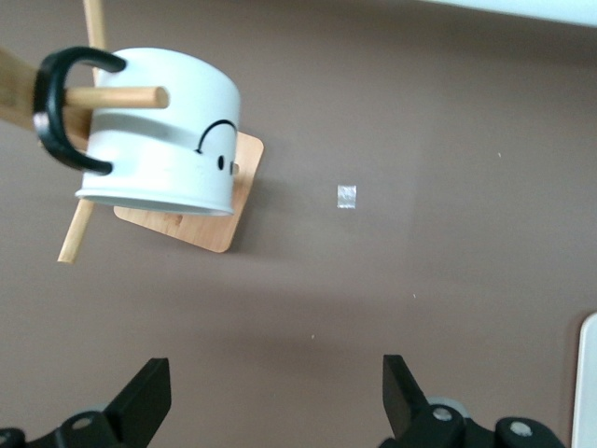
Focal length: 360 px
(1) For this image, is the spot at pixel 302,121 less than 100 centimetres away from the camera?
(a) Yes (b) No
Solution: a
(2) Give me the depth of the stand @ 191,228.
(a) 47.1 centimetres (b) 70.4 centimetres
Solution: a
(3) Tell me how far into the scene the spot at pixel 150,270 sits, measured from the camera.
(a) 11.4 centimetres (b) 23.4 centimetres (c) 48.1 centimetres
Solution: c
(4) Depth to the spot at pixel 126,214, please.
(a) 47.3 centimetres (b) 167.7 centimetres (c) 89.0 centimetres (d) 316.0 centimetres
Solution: a
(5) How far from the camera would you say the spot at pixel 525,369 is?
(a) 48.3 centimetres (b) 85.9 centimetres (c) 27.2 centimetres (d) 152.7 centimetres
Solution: a
